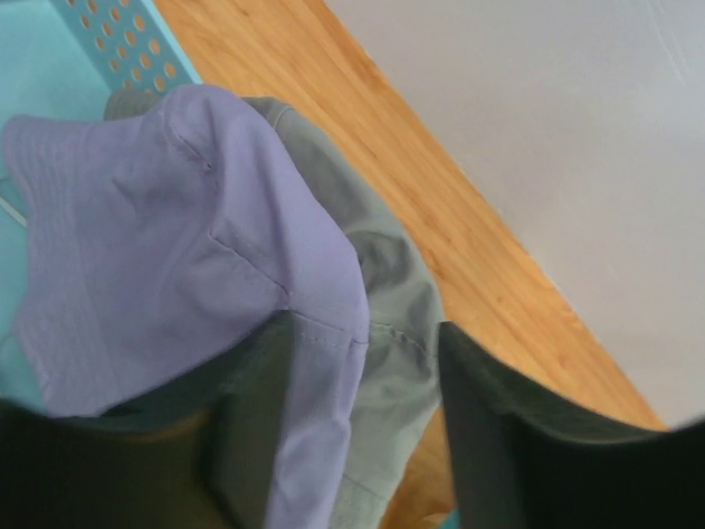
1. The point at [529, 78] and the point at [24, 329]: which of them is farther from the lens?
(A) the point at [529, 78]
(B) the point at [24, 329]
(A) the point at [529, 78]
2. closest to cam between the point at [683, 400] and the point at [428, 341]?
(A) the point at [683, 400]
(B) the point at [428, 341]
(B) the point at [428, 341]
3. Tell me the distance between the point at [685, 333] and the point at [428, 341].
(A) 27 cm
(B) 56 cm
(B) 56 cm
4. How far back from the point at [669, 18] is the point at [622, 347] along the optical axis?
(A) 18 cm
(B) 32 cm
(B) 32 cm
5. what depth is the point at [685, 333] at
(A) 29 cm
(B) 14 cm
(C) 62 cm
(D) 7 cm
(C) 62 cm
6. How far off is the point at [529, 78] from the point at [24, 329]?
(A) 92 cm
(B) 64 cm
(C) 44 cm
(C) 44 cm
